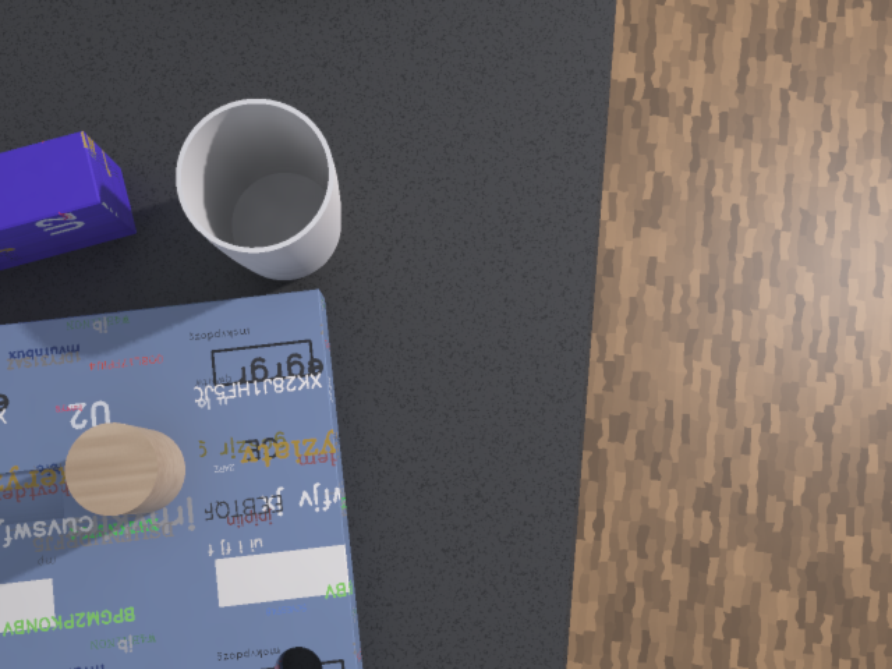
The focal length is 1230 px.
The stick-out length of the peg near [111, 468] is 2 inches.
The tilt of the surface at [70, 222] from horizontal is 90°.
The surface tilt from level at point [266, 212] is 0°.
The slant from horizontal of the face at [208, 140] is 89°.
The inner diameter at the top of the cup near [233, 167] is 2 inches.
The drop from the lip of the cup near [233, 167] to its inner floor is 3 inches.
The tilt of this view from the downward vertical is 7°.
